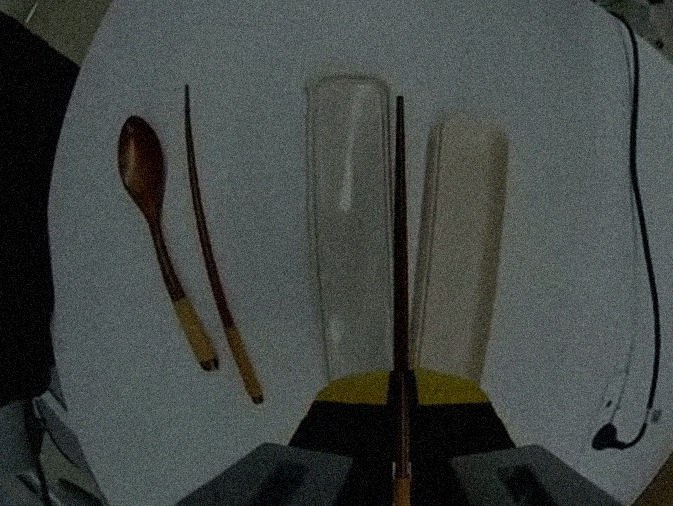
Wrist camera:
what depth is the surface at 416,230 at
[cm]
21.5 cm
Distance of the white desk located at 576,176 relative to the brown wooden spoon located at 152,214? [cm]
34.2 cm
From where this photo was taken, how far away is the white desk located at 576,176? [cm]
22.0 cm
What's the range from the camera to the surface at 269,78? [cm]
20.3 cm
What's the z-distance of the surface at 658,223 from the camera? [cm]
23.0 cm
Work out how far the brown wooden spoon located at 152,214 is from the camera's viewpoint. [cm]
20.0 cm
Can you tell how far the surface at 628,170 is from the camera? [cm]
22.2 cm
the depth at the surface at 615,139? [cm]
21.9 cm
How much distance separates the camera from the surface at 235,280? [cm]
21.3 cm
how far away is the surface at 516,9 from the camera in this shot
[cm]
20.4 cm
